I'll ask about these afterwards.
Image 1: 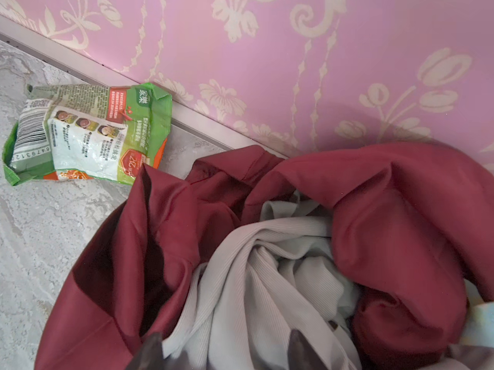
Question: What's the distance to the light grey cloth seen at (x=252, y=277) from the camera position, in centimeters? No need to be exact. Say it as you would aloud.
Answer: Fifteen centimetres

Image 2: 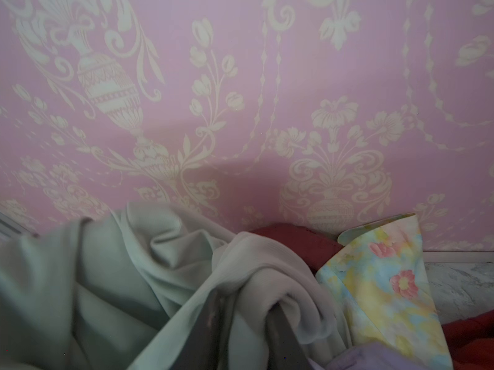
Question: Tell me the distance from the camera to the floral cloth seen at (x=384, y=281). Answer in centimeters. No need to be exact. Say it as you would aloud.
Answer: Thirty-two centimetres

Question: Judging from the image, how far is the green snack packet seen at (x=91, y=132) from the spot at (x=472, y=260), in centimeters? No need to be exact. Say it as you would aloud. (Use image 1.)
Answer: Twenty-nine centimetres

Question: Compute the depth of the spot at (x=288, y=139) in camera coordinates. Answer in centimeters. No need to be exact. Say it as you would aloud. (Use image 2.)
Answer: Twenty-nine centimetres

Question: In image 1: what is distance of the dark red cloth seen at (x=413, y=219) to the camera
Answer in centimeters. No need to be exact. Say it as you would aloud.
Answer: Seventeen centimetres

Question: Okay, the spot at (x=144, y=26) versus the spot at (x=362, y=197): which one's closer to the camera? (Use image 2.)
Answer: The spot at (x=144, y=26)

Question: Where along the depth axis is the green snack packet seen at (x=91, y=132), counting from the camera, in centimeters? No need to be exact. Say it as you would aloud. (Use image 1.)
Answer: Twenty-two centimetres

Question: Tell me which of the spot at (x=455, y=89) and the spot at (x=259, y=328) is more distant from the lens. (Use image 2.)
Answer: The spot at (x=455, y=89)

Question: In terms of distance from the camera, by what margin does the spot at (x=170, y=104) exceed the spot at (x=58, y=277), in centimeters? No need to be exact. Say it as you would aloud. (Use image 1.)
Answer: Seven centimetres

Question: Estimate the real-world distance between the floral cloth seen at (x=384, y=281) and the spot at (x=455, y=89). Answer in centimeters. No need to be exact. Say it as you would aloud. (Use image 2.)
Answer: Twenty-five centimetres

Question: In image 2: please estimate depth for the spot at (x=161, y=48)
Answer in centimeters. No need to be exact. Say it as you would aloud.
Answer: Twenty-three centimetres

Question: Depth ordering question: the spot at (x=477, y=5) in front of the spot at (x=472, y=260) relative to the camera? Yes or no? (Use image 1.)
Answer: Yes

